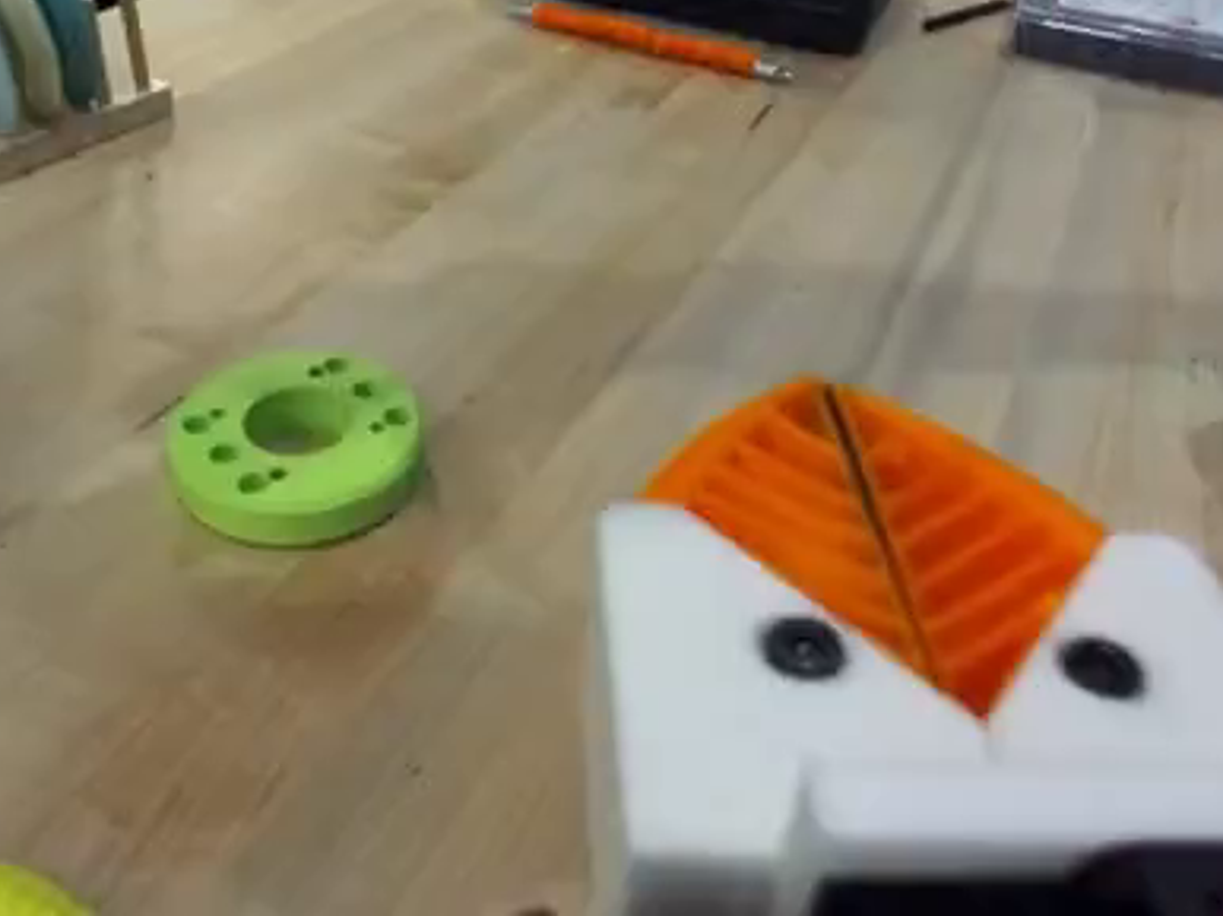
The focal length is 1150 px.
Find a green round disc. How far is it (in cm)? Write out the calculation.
Location: (293, 426)
Opposite edges: (169, 450), (419, 450)
Apparent span = 419 - 169 = 250 px
Real span ≈ 8.5 cm
Depth = focal length · real span / apparent span = 1150 · 8.5 / 250 = 39.1 cm
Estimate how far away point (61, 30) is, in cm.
56.8
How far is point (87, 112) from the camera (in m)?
0.601
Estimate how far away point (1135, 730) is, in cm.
10.7
